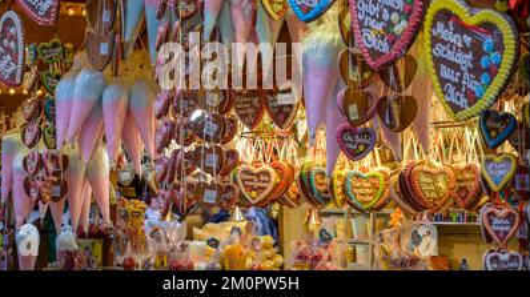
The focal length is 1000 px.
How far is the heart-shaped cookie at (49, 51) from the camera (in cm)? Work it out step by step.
Edge pixels: (37, 50), (64, 50)
Real span ≈ 16.5 cm
Span in the image = 64 - 37 = 27 px
Distance from the camera = focal length * real span / span in the image = 1000 * 16.5 / 27 = 611.1 cm
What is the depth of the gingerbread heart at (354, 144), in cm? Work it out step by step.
Edge pixels: (336, 138), (377, 138)
Real span ≈ 17.0 cm
Span in the image = 377 - 336 = 41 px
Distance from the camera = focal length * real span / span in the image = 1000 * 17.0 / 41 = 414.6 cm
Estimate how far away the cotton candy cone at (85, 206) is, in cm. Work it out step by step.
Edge pixels: (88, 181), (83, 232)
Real span ≈ 32.0 cm
Span in the image = sqrt((88 - 83)^2 + (232 - 181)^2) = 51 px
Distance from the camera = focal length * real span / span in the image = 1000 * 32.0 / 51 = 627.5 cm
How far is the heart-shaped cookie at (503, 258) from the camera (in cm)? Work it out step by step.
Edge pixels: (483, 260), (523, 260)
Real span ≈ 13.5 cm
Span in the image = 523 - 483 = 40 px
Distance from the camera = focal length * real span / span in the image = 1000 * 13.5 / 40 = 337.5 cm
